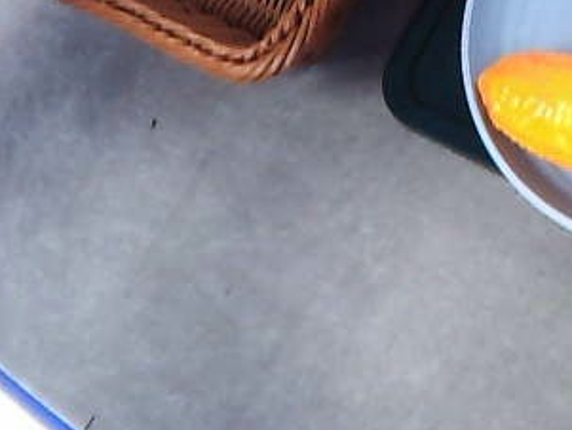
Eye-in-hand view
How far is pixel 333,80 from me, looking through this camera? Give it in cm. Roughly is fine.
43 centimeters from the camera.
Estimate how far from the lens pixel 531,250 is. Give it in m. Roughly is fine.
It's about 0.35 meters away.
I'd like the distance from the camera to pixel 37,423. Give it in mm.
Pixel 37,423 sits about 456 millimeters away.
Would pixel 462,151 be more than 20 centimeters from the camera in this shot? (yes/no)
Yes.
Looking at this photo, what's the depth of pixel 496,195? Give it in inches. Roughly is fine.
Estimated at 14 inches.
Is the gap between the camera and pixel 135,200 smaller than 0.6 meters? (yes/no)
Yes.
